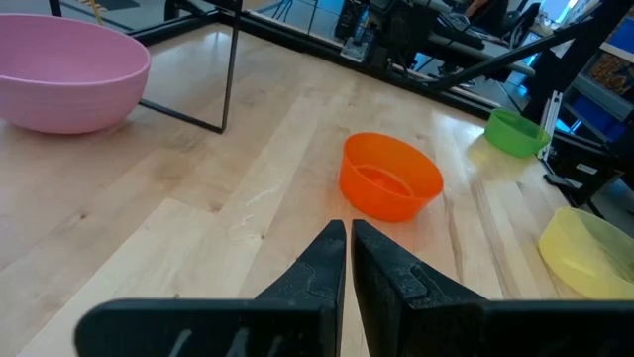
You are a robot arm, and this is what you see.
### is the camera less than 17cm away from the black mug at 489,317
No black mug in view, so I can't say.

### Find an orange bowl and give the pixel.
389,178

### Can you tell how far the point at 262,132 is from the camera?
I'd say 39.4cm.

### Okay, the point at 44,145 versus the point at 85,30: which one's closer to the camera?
The point at 44,145, it seems.

